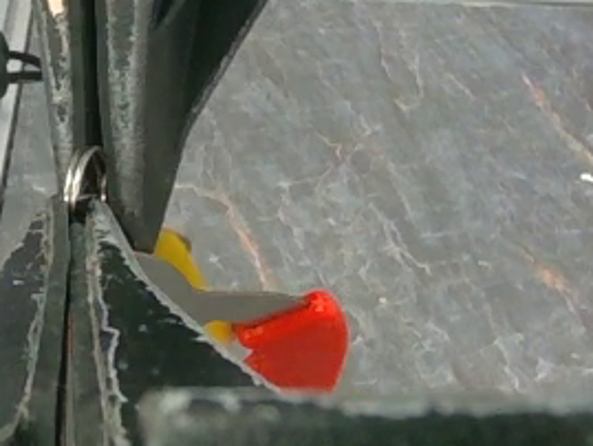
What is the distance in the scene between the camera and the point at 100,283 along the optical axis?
0.346 feet

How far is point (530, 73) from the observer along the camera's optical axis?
0.743m

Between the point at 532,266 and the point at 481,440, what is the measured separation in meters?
0.603

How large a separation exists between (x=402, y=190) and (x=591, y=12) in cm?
26.9

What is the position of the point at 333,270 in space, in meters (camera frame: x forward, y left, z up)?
(0.594, -0.019, -0.027)

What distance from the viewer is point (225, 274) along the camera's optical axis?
0.578 metres

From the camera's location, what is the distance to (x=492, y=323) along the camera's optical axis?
591 millimetres

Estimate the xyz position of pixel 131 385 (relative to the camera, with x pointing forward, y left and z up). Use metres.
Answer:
(0.079, 0.014, -0.013)

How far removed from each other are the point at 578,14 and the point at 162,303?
2.472 feet

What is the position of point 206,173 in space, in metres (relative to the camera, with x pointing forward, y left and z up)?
(0.627, 0.060, 0.032)

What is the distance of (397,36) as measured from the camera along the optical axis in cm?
75.0

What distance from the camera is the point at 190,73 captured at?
186 millimetres

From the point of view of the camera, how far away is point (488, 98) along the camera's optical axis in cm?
71.7

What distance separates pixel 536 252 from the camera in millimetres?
630

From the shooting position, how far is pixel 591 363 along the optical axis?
58.5cm

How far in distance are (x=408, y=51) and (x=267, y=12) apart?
11.0 cm

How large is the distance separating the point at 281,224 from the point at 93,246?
492 millimetres

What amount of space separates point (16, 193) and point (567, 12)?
463 millimetres
